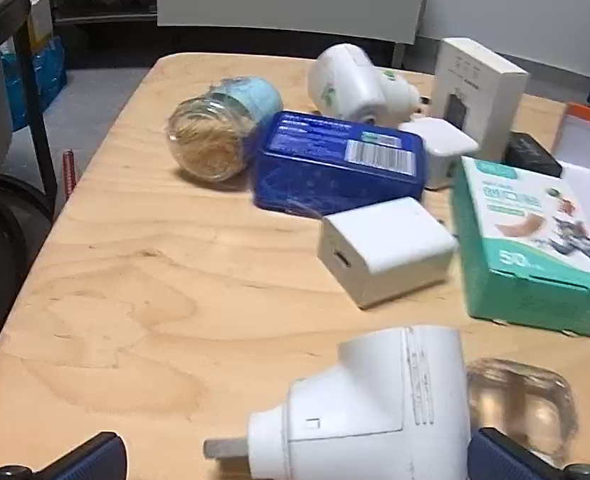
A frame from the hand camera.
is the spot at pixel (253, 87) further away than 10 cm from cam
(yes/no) Yes.
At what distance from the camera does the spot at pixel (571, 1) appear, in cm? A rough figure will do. 141 cm or so.
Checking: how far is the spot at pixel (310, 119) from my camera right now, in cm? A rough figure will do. Its depth is about 29 cm.
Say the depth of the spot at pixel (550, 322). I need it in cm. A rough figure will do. Looks like 22 cm.
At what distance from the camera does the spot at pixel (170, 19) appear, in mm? Its depth is about 1088 mm.
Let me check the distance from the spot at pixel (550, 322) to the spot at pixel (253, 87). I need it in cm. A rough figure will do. Around 20 cm.
